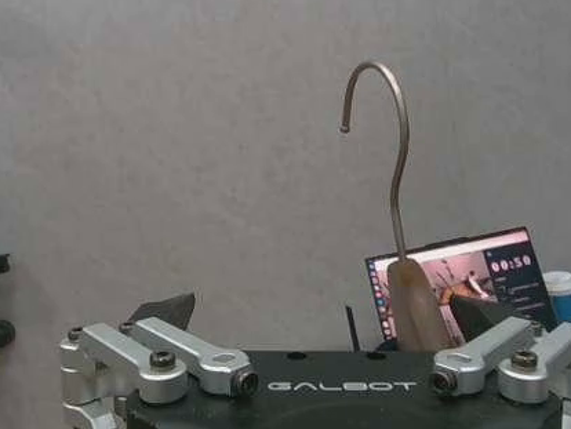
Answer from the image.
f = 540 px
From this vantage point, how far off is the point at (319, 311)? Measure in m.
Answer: About 1.289 meters.
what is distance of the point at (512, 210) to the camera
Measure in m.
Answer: The camera is 1.279 meters from the point at (512, 210).
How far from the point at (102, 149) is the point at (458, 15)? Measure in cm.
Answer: About 87.2 centimeters, straight-line.
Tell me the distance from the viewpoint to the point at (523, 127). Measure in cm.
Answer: I'd estimate 125.5 centimeters.
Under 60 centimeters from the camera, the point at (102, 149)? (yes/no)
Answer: No
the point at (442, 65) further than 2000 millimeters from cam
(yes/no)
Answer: No
